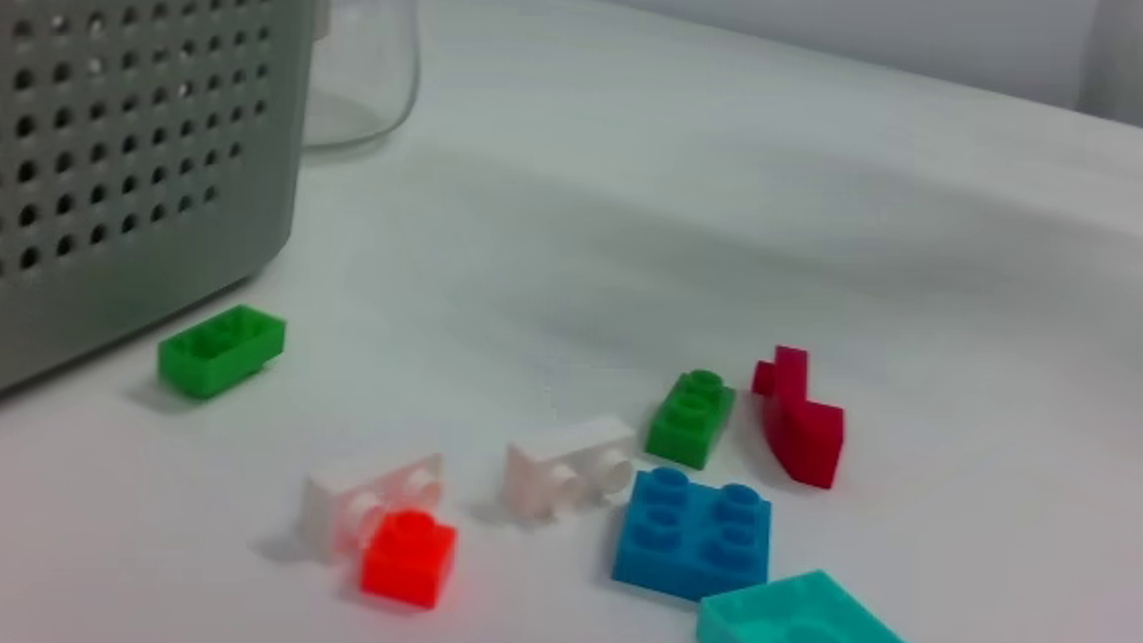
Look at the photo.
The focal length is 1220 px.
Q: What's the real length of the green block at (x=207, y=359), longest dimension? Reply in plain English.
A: Around 3.5 centimeters, longest side.
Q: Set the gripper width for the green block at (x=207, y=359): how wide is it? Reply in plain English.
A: Around 1.8 centimeters, I'd say.
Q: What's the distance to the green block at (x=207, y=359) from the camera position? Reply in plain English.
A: Close to 31.2 centimeters.
